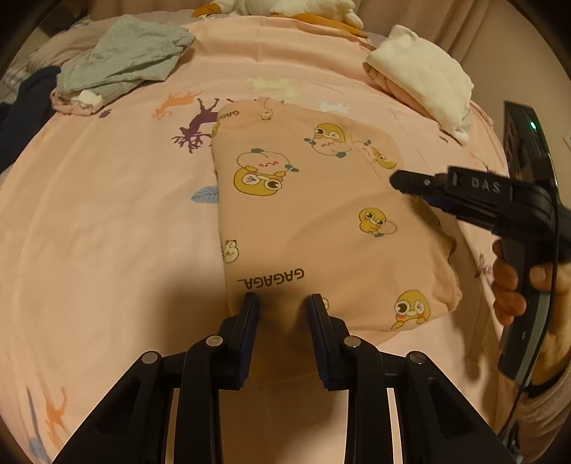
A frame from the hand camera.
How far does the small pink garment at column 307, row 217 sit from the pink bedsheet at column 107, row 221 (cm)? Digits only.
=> 15.6
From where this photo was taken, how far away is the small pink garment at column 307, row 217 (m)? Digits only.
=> 0.136
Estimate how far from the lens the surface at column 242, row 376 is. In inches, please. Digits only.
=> 2.7
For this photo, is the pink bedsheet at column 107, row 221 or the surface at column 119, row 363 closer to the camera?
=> surface at column 119, row 363
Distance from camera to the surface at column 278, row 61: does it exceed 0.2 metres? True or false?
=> True.
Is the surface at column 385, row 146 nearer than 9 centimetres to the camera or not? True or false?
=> False.
